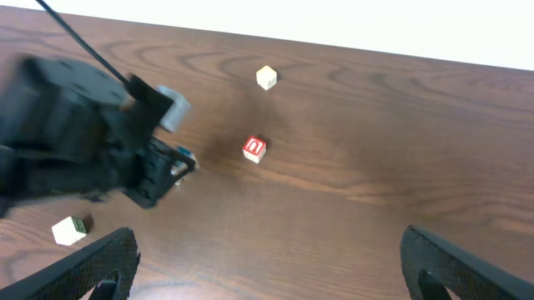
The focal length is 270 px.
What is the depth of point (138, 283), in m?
0.408
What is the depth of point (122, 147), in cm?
26.7
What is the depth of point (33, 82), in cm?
17.2
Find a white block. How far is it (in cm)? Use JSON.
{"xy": [69, 232], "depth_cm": 41.7}
